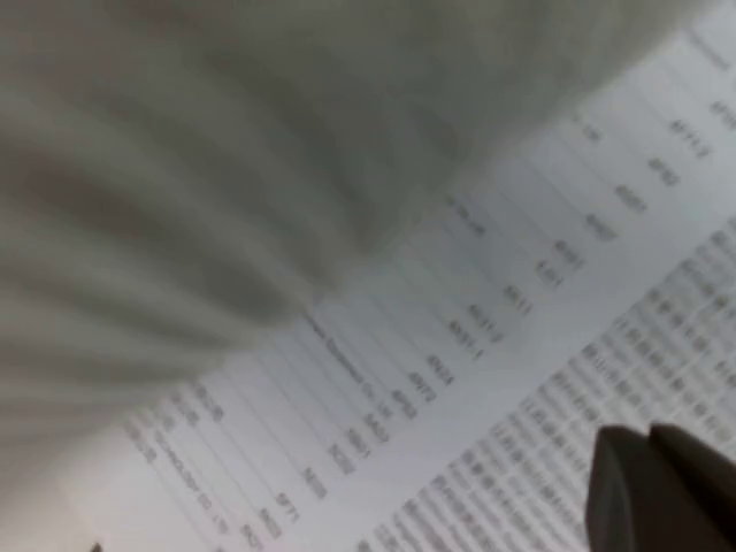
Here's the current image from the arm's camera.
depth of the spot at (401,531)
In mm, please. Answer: 168
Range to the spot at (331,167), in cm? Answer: 18.7
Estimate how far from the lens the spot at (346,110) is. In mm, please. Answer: 189
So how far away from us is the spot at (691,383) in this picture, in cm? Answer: 15.9
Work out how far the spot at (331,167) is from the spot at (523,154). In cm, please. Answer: 5.0
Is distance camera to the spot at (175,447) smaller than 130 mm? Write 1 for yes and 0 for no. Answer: 0
